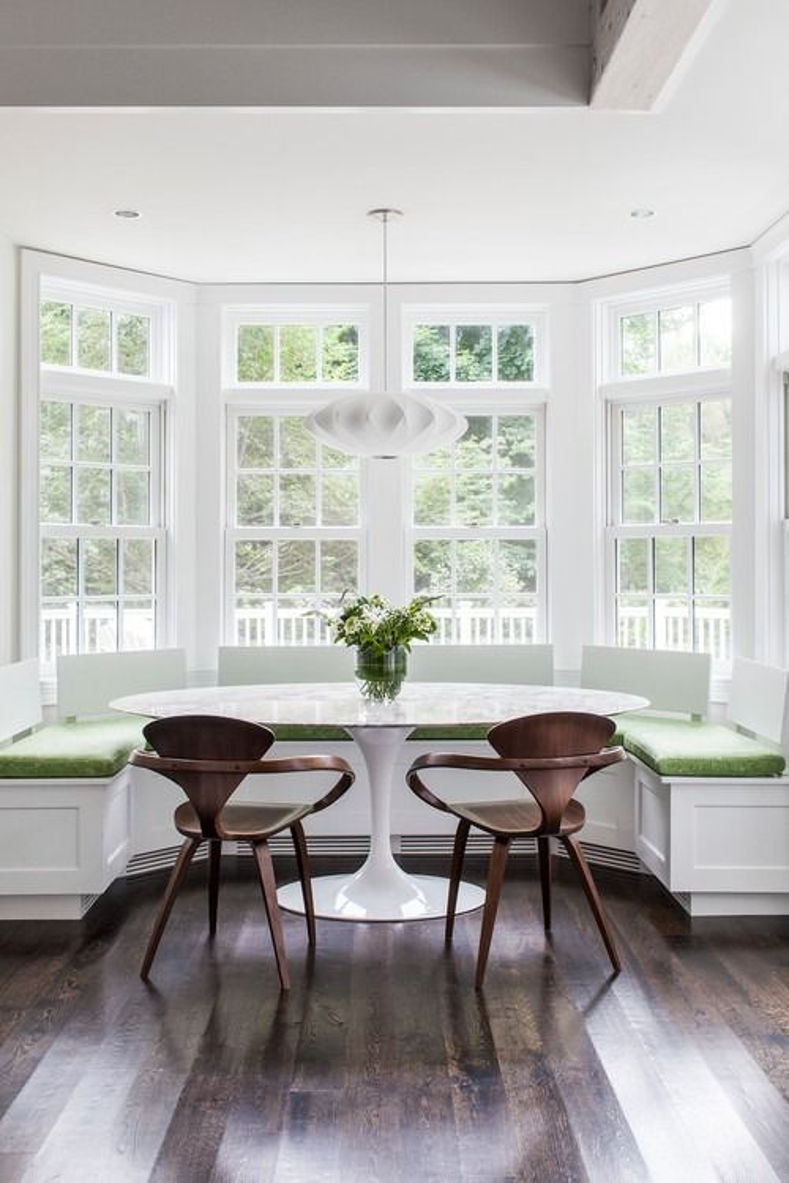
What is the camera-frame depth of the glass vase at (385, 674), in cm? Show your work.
Edges: (381, 650), (381, 702)
Physical span across the line of sight ≈ 19.1 cm
Apparent span = 702 - 650 = 52 px
Focal length ≈ 1110 px
Distance = focal length * physical span / apparent span = 1110 * 19.1 / 52 = 407.7 cm
